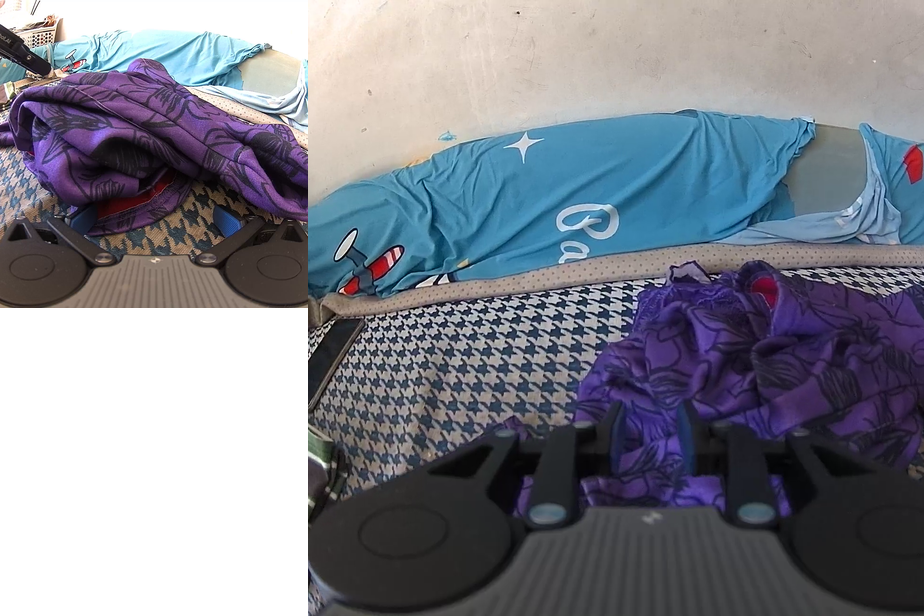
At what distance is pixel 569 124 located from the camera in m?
0.40

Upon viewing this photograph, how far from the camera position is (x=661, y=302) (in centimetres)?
32.1

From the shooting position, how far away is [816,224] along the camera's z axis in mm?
386

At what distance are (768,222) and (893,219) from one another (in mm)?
199

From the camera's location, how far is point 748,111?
0.42m

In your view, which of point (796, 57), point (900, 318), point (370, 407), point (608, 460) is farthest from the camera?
point (796, 57)

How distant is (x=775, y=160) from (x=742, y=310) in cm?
22.5

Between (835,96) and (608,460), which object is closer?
(608,460)

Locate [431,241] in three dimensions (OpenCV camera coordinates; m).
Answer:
(-0.249, -0.091, 0.423)

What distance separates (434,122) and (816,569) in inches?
23.38

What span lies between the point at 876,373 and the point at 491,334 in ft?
1.19

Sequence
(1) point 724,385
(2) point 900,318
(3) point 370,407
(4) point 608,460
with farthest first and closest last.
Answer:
(3) point 370,407 → (2) point 900,318 → (1) point 724,385 → (4) point 608,460

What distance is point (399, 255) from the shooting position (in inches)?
17.60

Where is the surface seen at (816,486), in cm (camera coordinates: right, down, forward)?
(4.2, 3.8, 5.8)

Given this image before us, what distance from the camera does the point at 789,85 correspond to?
38.5 cm

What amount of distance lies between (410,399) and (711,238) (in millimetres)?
387

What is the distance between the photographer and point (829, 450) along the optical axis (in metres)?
0.07

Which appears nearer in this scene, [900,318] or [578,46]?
[900,318]

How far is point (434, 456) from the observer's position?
26.9 cm

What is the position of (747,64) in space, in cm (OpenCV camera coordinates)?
(17.0, -34.0, 37.6)

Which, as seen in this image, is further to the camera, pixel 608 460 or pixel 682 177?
pixel 682 177

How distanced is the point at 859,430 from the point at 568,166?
0.39 metres

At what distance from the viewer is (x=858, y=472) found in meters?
0.06
